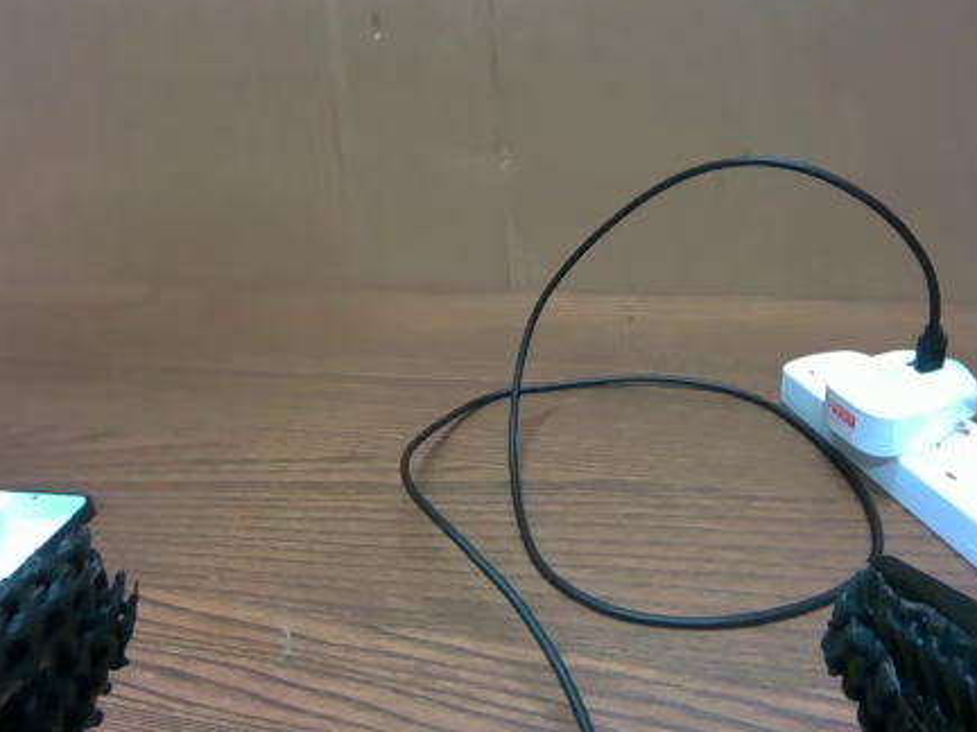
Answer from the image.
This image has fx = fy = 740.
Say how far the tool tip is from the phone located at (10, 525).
about 41.0 cm
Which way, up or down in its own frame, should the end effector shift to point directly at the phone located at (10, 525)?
down
